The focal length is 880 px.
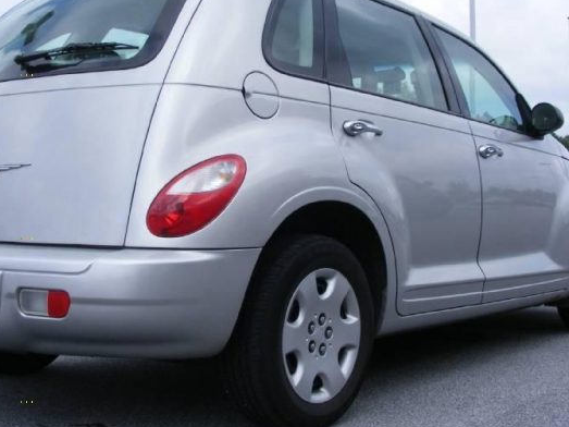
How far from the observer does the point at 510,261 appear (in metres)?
4.52

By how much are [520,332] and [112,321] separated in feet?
11.4

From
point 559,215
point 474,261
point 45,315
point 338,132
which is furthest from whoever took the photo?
point 559,215

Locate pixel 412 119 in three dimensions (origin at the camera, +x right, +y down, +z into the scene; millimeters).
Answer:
(557, -410, 3855)

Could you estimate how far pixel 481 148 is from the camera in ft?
14.2

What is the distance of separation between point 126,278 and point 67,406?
1096mm

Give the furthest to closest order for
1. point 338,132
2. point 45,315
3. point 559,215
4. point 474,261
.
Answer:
point 559,215 → point 474,261 → point 338,132 → point 45,315

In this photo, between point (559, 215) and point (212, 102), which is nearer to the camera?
point (212, 102)

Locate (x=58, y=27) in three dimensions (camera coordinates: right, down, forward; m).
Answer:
(-0.88, -0.72, 3.38)

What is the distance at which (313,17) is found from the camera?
139 inches

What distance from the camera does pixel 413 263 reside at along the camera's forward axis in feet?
12.3

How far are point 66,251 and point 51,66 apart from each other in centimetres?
77

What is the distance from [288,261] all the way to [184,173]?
0.49 metres

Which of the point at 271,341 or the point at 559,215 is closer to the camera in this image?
the point at 271,341

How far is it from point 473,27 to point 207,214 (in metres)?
17.1

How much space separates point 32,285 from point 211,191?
25.2 inches

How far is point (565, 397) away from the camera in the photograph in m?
3.82

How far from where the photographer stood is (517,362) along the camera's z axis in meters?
4.59

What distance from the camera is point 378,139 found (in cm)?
358

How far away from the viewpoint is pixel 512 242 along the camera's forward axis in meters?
4.53

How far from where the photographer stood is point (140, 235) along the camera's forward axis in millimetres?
2767

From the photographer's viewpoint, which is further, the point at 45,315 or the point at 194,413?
the point at 194,413

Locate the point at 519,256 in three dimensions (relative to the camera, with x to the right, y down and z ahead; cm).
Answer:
(121, 22, 461)
